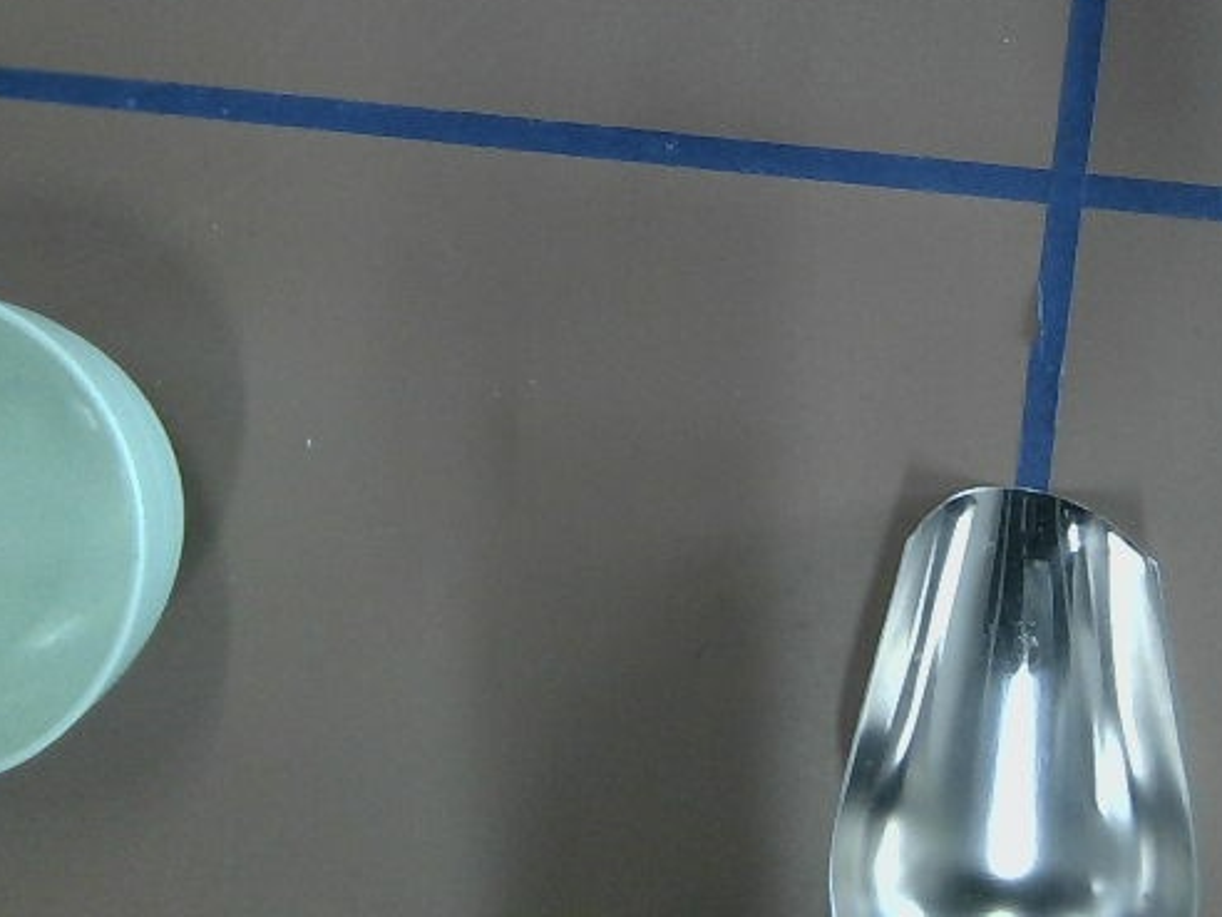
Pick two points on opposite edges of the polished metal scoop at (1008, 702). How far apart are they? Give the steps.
Actual size ~ 8.7 cm
Edges: (863, 702), (1173, 702)
Size in pixels = 1173 - 863 = 310 px
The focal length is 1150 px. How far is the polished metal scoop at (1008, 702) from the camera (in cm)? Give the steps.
Distance from the camera = focal length * actual size / size in pixels = 1150 * 8.7 / 310 = 32.3 cm
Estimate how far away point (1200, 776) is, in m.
0.336
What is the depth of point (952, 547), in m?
0.330
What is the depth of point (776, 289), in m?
0.343
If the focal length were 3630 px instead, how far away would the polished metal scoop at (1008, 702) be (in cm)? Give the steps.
Distance from the camera = focal length * actual size / size in pixels = 3630 * 8.7 / 310 = 101.9 cm
